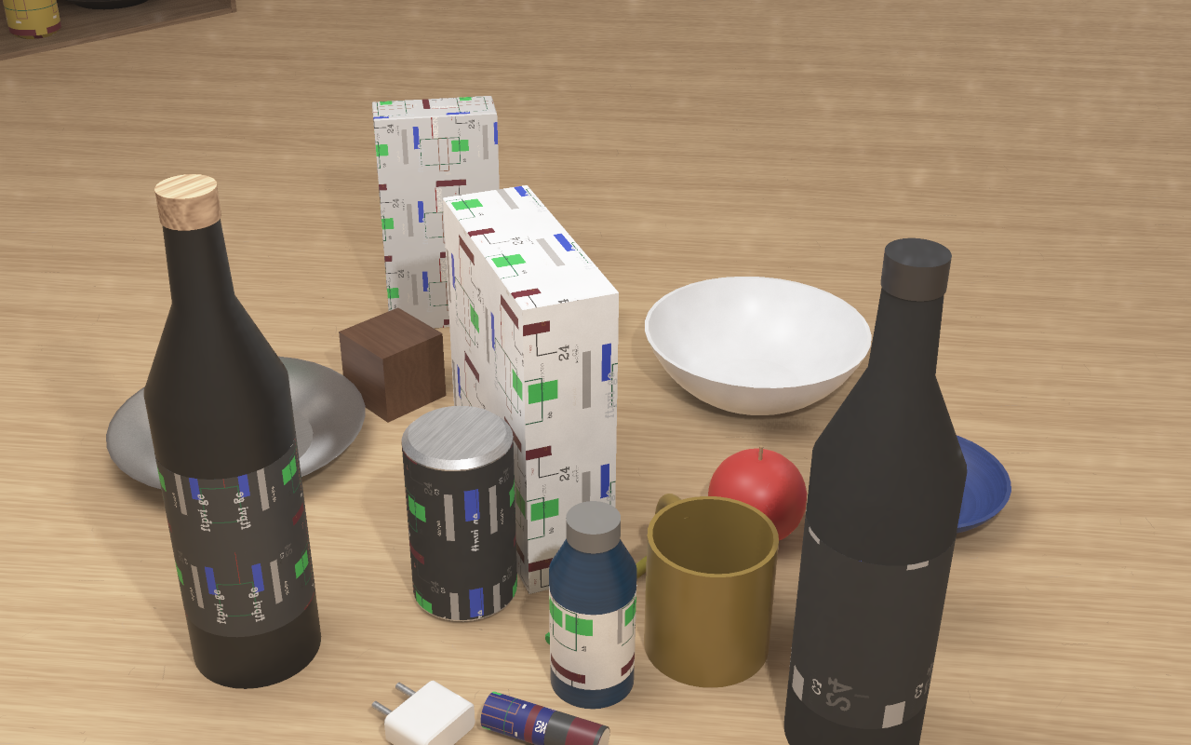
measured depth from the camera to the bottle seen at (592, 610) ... 0.77 m
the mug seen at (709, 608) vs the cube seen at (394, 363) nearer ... The mug
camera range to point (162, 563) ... 0.92 m
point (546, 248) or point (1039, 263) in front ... Point (546, 248)
